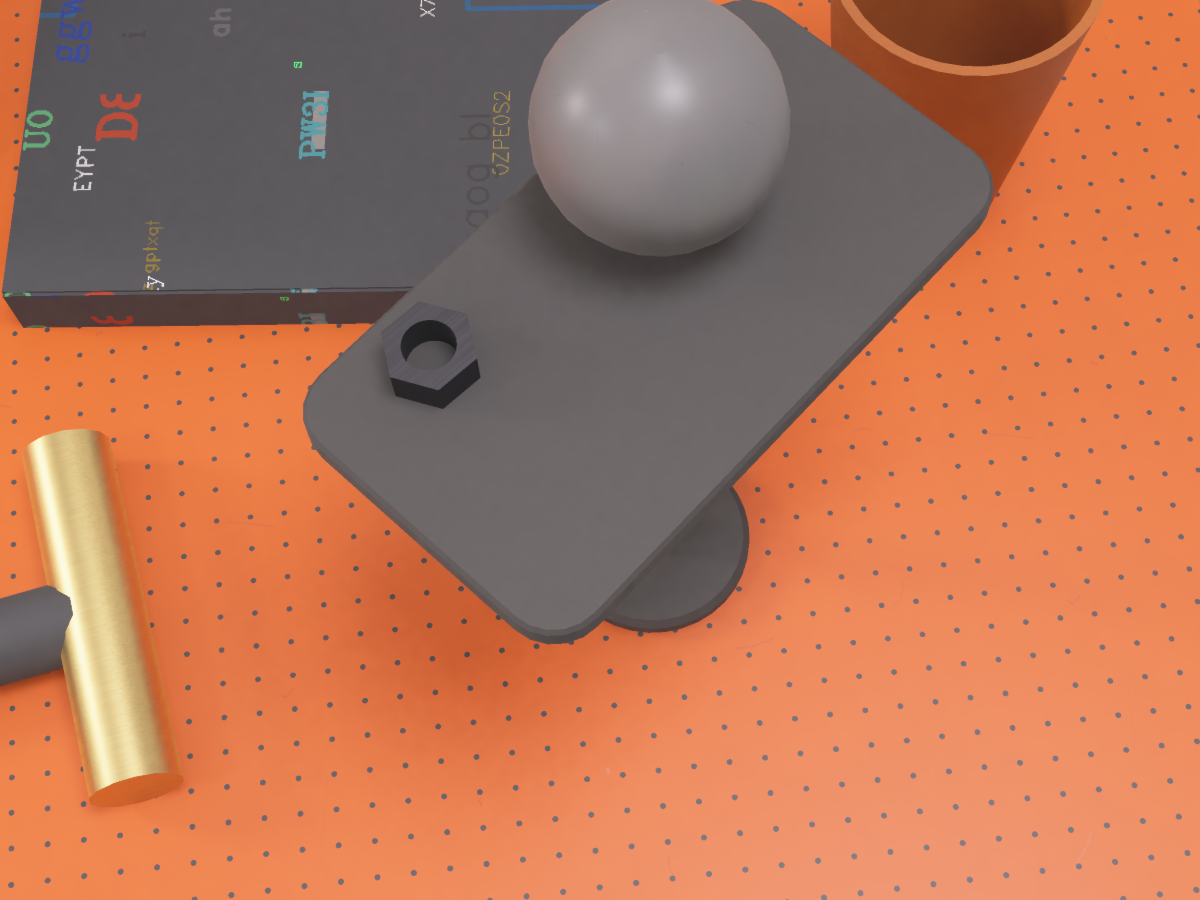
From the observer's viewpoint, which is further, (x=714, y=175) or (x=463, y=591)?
(x=463, y=591)

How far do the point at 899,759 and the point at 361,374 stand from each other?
0.218m

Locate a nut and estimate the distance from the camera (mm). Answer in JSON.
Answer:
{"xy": [419, 332], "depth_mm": 413}

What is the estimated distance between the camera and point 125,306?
0.591m

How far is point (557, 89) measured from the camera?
388 mm

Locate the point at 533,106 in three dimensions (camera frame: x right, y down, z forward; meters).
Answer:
(-0.014, -0.073, 0.397)

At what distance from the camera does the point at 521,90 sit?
0.610 metres

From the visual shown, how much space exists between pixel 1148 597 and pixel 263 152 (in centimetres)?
31.0

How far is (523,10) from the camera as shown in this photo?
2.041ft

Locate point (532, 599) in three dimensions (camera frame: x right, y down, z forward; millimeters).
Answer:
(-14, 31, 394)

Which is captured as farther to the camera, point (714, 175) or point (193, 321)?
point (193, 321)

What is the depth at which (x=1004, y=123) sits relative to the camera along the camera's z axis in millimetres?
532

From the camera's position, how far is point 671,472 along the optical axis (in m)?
0.405

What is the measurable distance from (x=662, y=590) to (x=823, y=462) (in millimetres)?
68

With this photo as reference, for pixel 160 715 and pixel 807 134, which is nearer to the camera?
pixel 807 134

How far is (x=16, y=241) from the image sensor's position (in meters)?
0.591

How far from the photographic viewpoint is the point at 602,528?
0.400m

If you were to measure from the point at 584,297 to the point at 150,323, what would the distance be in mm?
229
